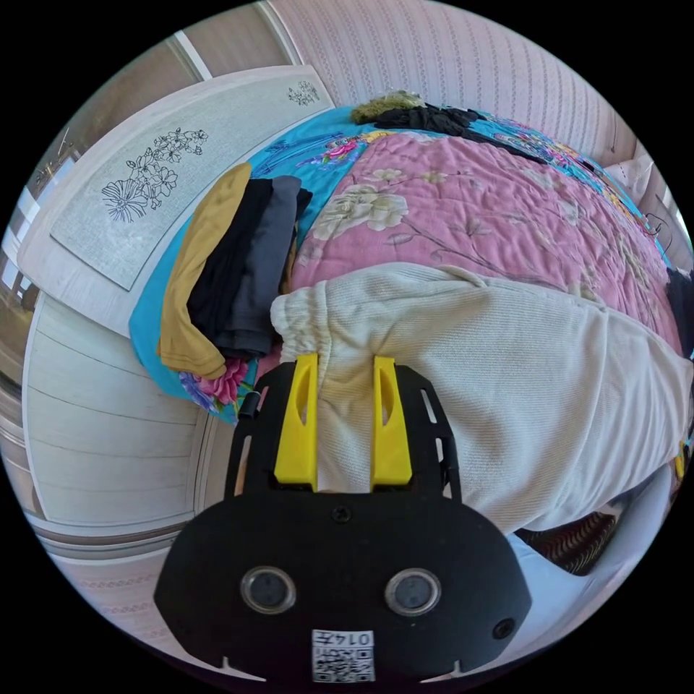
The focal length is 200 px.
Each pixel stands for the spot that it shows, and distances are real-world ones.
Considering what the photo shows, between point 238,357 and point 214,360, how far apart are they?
0.038 meters

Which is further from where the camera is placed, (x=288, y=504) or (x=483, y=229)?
(x=483, y=229)

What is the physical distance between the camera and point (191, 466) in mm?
916

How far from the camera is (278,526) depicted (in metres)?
0.042

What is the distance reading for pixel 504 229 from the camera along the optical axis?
0.875 feet

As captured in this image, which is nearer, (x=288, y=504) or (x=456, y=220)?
(x=288, y=504)

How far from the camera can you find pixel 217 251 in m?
0.248

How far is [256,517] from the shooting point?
0.043 metres

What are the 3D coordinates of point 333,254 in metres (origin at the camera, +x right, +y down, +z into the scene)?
(-0.027, -0.164, 0.310)

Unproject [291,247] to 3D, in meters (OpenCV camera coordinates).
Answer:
(-0.109, -0.199, 0.339)

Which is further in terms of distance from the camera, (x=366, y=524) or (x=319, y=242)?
(x=319, y=242)

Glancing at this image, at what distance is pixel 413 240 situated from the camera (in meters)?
0.287

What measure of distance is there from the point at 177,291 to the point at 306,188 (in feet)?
1.547

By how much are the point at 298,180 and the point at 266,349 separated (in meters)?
0.408

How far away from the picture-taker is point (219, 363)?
0.266m

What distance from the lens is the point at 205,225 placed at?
231mm

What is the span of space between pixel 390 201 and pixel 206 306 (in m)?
0.401

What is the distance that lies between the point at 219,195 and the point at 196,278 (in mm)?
163

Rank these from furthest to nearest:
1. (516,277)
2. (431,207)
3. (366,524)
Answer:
(431,207), (516,277), (366,524)

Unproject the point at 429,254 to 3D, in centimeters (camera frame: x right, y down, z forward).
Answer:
(12.0, -15.2, 27.3)

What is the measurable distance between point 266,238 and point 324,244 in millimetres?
102

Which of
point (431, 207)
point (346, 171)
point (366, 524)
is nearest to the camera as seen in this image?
point (366, 524)

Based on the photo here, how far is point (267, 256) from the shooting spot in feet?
0.911
